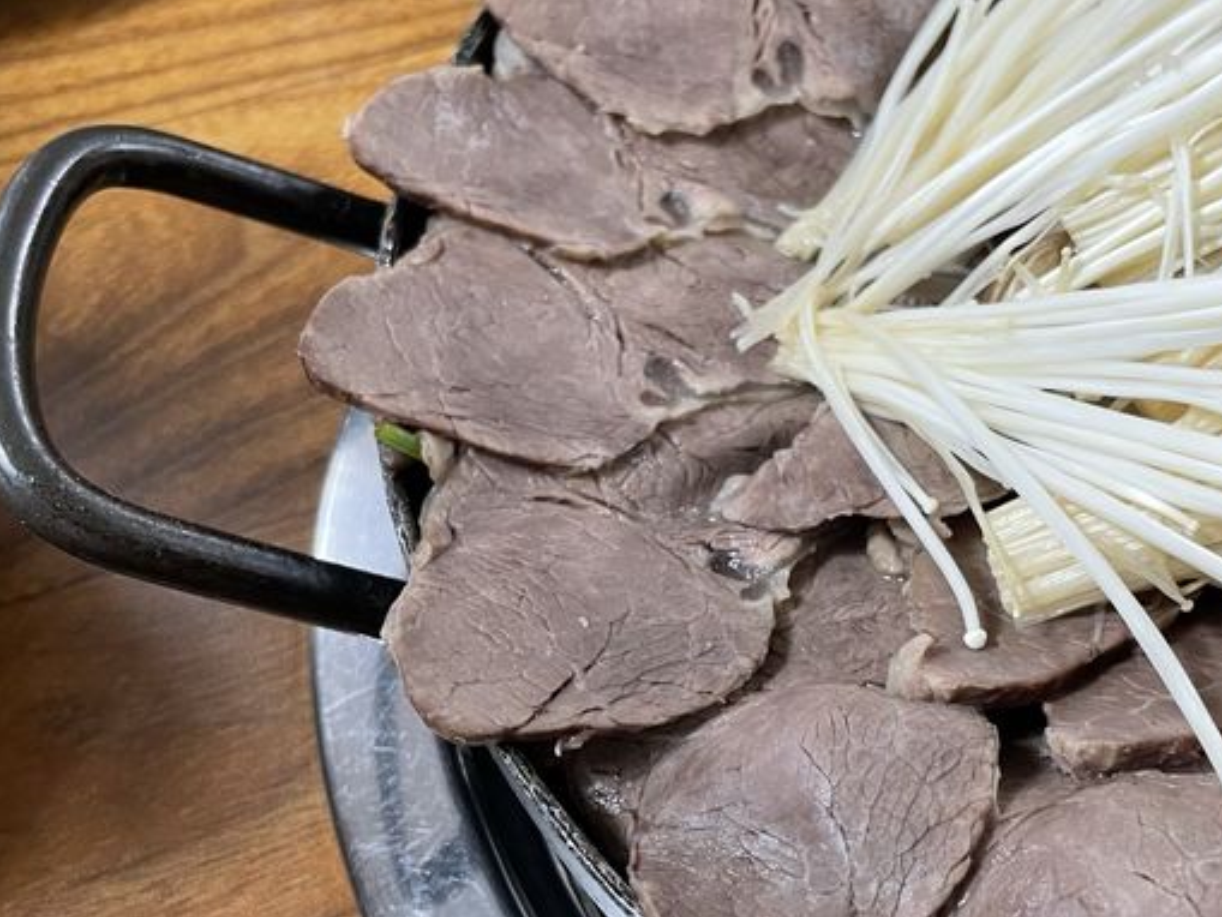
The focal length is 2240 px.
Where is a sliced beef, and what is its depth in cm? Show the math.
Position in the image: (584, 162)
Opposite edges: (349, 138), (824, 186)
Size in pixels = sqrt((824 - 349)^2 + (186 - 138)^2) = 477 px
Real size ≈ 8.5 cm
Distance from the camera = focal length * real size / size in pixels = 2240 * 8.5 / 477 = 39.9 cm
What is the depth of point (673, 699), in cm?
34.7
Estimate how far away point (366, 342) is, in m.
0.372
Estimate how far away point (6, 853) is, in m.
0.428
